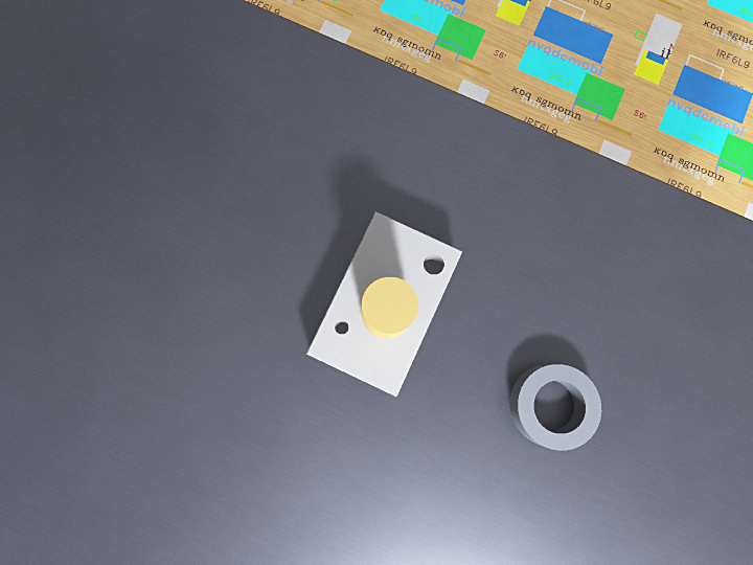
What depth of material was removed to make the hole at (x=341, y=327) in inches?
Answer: 0.4 inches
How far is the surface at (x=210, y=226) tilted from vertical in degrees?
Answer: 90 deg
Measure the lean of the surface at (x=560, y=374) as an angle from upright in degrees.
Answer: 90 deg
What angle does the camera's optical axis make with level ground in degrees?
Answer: 81 deg
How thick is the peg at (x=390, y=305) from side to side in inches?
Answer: 1.2 inches
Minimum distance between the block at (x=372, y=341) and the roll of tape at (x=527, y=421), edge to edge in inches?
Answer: 2.7 inches
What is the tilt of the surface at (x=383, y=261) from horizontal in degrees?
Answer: 0 deg
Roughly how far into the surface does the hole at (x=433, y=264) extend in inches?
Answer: 0.6 inches
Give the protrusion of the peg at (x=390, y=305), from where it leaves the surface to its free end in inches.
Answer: 1.9 inches
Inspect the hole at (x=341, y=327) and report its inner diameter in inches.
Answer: 0.3 inches
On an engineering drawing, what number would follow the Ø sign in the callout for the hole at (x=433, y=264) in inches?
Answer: 0.5 inches
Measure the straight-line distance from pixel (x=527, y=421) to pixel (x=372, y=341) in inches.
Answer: 4.2 inches
